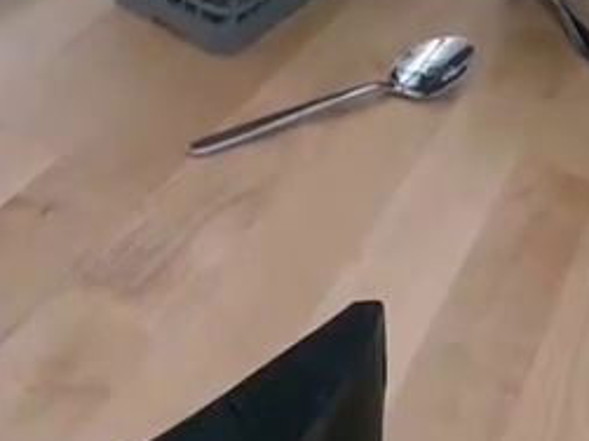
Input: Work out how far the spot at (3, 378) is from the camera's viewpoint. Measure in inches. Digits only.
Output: 12.3
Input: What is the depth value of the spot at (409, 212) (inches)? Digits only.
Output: 14.8
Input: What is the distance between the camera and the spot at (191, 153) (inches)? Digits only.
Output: 15.4
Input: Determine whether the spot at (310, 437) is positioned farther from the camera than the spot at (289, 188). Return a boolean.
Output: false
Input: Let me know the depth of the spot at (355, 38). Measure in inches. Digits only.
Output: 18.2
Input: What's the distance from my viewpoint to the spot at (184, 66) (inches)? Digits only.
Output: 17.0
